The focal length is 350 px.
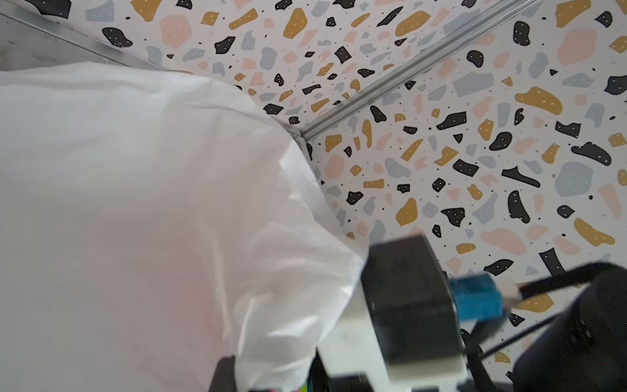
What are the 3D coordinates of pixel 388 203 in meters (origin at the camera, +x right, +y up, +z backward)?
(0.169, -0.016, -0.885)

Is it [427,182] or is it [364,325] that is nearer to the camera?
[364,325]

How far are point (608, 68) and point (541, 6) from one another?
0.158 m

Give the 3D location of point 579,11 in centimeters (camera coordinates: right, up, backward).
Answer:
(47.6, 32.2, -74.5)

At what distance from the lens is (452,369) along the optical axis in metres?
0.126

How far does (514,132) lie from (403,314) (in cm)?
78.2

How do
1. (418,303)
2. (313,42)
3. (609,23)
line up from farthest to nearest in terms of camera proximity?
(609,23)
(313,42)
(418,303)

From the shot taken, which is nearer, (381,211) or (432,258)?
(432,258)

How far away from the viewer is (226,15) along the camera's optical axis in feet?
1.710

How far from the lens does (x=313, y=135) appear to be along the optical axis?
3.171 feet

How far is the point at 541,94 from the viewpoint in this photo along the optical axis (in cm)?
77.1

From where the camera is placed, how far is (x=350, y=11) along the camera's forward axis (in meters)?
0.622

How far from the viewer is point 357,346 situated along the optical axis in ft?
0.399

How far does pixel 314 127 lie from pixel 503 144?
415 mm

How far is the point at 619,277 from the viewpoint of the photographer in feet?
0.554

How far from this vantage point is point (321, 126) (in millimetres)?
942

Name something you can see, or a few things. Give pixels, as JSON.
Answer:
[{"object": "film", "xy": [23, 232]}]

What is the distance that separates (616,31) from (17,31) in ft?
3.123
